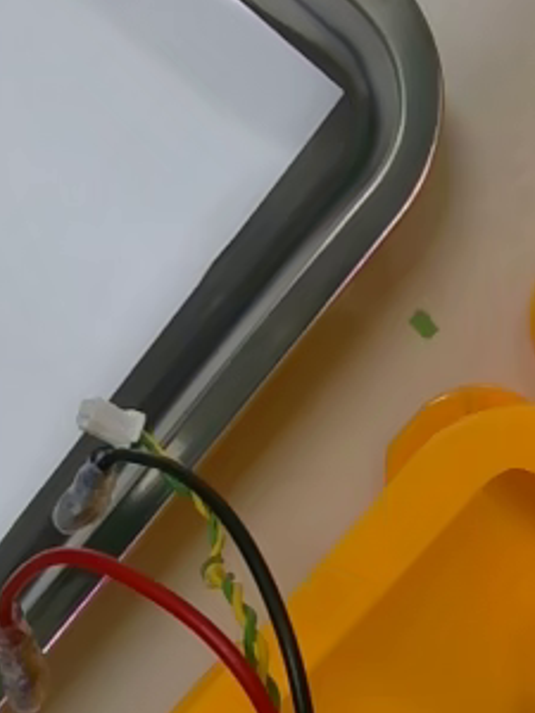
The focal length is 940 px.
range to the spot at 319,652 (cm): 21.0
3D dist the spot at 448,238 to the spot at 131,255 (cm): 8.6
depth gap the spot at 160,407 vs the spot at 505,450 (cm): 6.0
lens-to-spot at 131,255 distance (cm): 26.5
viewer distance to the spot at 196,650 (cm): 28.3
